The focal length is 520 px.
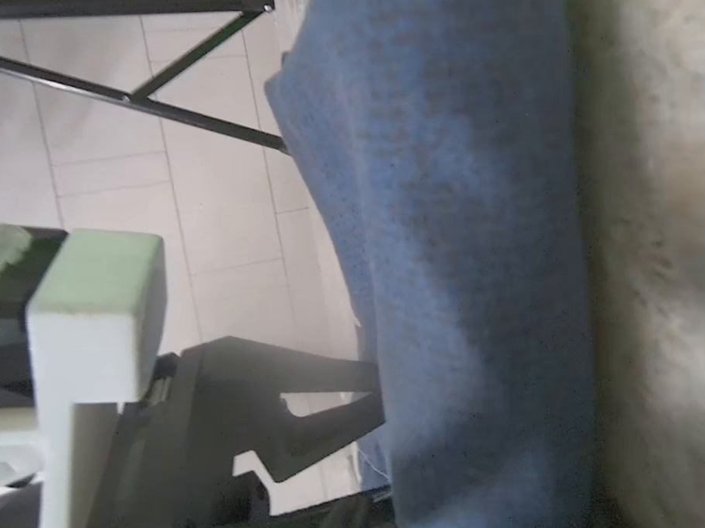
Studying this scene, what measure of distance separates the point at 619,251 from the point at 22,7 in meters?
0.587

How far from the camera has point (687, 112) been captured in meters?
0.051

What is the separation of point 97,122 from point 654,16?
842 mm

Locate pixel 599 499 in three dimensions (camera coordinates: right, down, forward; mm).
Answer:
(47, 42, 94)

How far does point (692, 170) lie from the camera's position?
0.052 metres

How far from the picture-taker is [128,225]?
812 mm

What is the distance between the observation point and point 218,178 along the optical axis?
0.806 meters

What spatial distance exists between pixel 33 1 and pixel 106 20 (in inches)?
11.29

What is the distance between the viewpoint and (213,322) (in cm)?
82.3

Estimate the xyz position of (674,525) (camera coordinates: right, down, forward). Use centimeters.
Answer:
(4.8, 3.7, 7.2)

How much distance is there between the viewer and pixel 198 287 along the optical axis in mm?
821

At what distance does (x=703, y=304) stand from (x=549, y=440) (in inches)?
1.13

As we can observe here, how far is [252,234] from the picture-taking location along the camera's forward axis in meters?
0.814

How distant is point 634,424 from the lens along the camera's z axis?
0.250 feet

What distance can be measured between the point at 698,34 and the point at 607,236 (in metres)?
0.032

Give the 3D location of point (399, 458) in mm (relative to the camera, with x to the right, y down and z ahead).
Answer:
(9, 29, 86)

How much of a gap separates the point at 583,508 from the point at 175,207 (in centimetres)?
78.8

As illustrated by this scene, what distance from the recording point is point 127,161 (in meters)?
0.801
